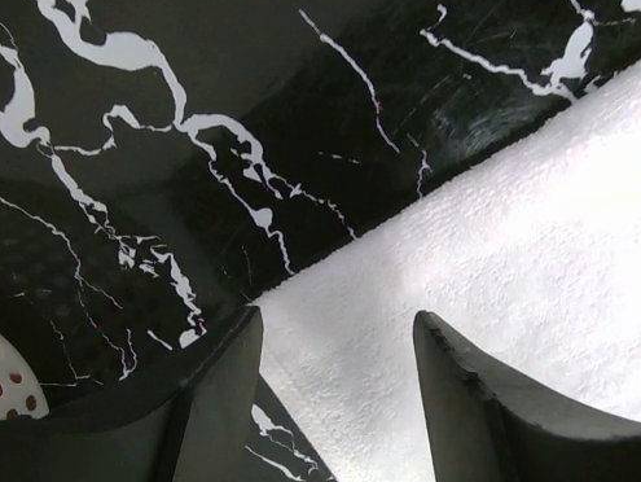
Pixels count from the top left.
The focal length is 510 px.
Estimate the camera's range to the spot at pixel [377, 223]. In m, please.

~0.174 m

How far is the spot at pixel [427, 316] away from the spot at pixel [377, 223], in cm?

~4.1 cm

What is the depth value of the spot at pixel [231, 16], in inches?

~6.5 in

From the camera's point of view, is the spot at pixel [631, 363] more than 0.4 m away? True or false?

False

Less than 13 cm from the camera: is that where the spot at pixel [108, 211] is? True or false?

False

